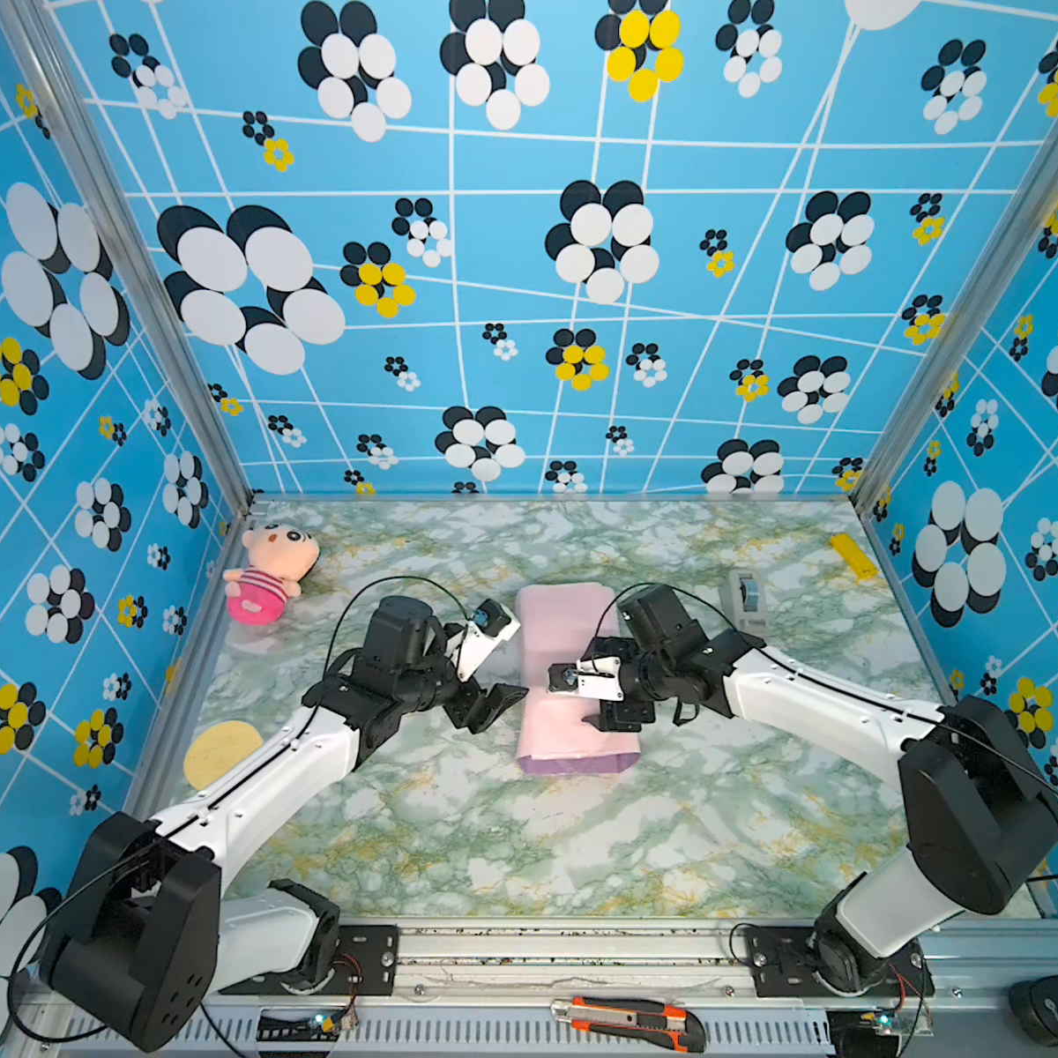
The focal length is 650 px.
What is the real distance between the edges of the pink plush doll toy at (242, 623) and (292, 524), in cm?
17.6
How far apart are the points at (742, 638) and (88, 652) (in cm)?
79.7
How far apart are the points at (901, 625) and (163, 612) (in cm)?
118.5
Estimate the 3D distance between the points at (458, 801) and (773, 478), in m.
0.827
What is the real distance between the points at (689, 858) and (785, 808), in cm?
15.2
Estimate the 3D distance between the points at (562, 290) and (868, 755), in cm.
74.5
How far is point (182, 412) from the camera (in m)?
1.069
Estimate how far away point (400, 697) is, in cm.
65.1
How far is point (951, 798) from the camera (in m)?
0.442
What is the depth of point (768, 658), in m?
0.614
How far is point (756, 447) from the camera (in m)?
1.189
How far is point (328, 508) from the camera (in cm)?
121.2
